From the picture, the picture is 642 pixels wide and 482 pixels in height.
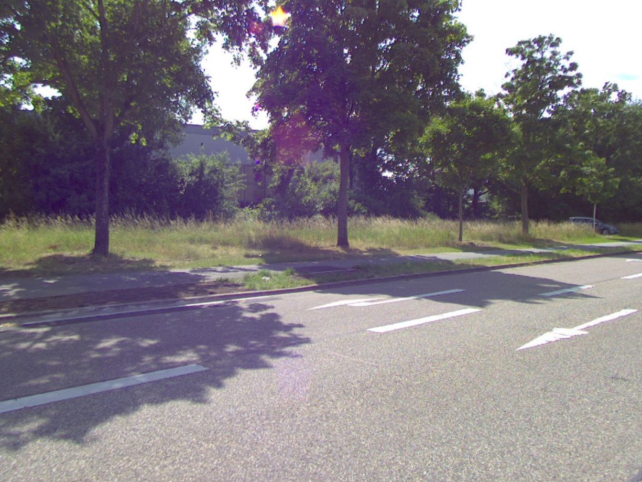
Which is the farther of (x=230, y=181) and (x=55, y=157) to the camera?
(x=230, y=181)

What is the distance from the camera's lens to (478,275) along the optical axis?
613 inches

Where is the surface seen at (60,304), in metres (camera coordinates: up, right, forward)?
(-1.00, -4.24, 8.07)

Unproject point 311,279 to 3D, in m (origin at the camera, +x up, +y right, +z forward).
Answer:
(-0.83, -0.24, 11.90)

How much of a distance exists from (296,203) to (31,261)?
86.6 feet

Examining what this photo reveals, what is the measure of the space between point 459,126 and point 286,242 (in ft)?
43.9

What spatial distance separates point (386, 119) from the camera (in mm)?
17426

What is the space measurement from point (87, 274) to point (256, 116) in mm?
11467

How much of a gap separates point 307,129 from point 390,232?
7.09 metres

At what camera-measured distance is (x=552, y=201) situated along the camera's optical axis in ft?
191

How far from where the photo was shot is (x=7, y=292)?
8732 mm

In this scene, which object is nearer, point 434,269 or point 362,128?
point 434,269

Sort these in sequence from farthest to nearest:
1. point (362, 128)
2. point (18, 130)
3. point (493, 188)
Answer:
point (493, 188) → point (18, 130) → point (362, 128)

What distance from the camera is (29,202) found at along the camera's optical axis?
2488cm

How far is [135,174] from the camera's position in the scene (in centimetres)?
3107

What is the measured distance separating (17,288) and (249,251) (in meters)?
9.25

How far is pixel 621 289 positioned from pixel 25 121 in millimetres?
25820

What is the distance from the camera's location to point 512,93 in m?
34.1

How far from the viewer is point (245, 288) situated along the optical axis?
10.6 meters

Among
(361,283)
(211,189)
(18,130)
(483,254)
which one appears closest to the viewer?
(361,283)

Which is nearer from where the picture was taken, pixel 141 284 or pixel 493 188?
pixel 141 284

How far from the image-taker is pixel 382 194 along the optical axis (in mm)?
43154

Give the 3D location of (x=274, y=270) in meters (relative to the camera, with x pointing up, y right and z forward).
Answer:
(-0.70, -1.14, 12.77)
